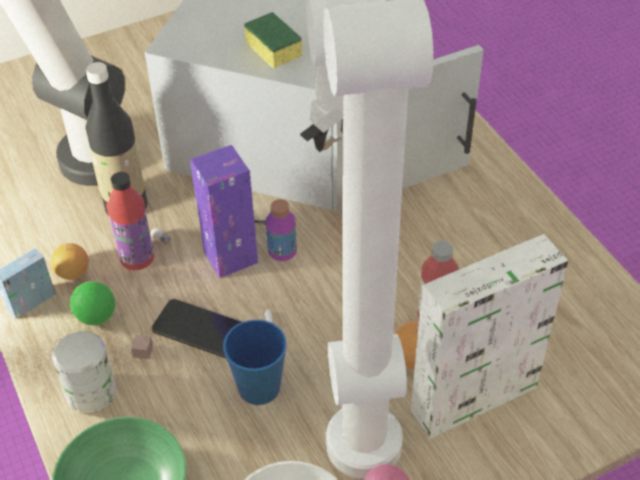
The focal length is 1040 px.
Query: Camera distance of the spot at pixel 566,447 (metres)? Roughly is fine.
Result: 1.5m from the camera.
Query: What's the depth of the phone near 194,326 in this frame (metres)? Roughly is fine.
Result: Approximately 1.6m.
Query: How far off is the cup near 256,353 from whoever took this picture (metres)? Roughly is fine.
Result: The cup near 256,353 sits about 1.6m away.
Query: How far off is the phone near 194,326 from the can near 84,371 (metres)? Roughly is fine.
Result: My estimate is 0.2m.
Query: I need to know: is the can near 84,371 over 0.7m from the camera?
Result: Yes
Query: What's the range from the camera to the ball near 92,303 (metres)? Roughly is fine.
Result: 1.6m from the camera.
Query: does the spot at pixel 576,462 sit closer to the lens than the spot at pixel 292,183 does
Result: Yes
Query: What's the z-distance of the spot at pixel 388,17 from the camera (metres)? Roughly is fine.
Result: About 0.9m from the camera.
